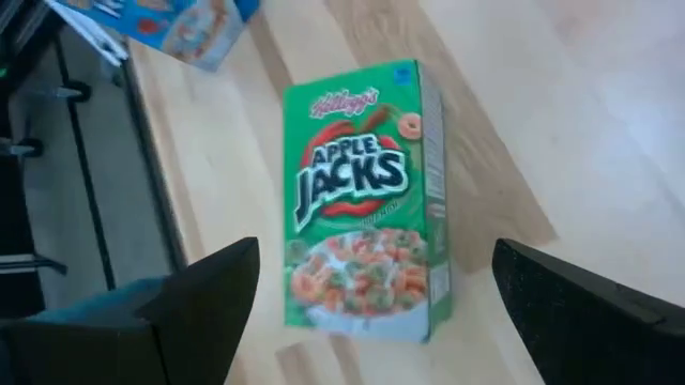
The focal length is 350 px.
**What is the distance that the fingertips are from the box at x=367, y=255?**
0.040 meters

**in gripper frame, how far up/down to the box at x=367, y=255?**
0.021 meters down

